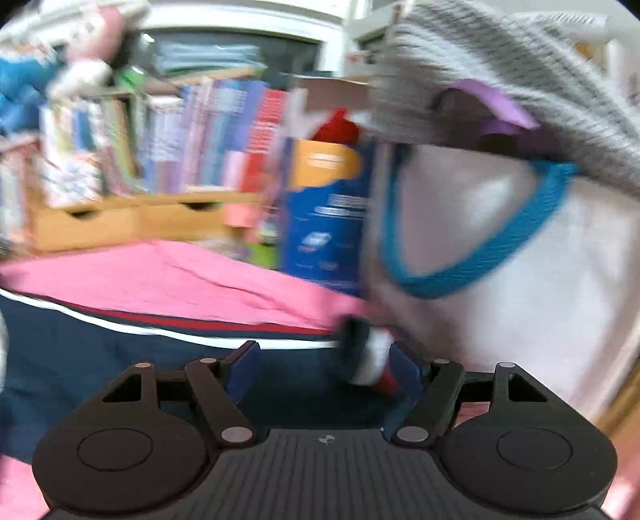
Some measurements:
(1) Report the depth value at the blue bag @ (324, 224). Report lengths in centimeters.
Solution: It's 31.9 cm away.
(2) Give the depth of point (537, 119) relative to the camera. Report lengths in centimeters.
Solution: 9.4 cm or so.
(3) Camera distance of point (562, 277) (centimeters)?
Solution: Somewhere near 10.9 cm.
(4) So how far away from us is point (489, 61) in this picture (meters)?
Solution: It's 0.109 m away.
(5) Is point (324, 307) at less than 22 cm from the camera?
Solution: no
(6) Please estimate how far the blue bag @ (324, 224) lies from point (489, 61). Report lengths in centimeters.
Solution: I get 23.4 cm.
